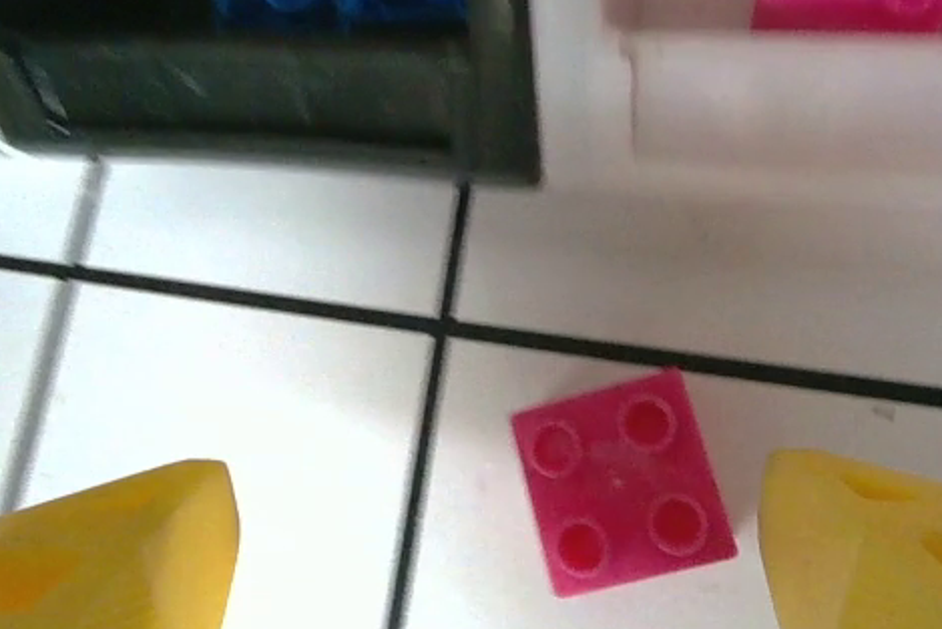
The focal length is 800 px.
Query: In gripper-forward terms, how far away is the pink lego near column 625, row 499 from the tips?
Result: 2.9 centimeters
Query: Which way, up or down in its own camera frame, should the end effector shift to point directly at the pink lego near column 625, row 499?
Result: down
Query: Work out how far left or right the pink lego near column 625, row 499 is from the claw.
Result: right 2.3 centimeters
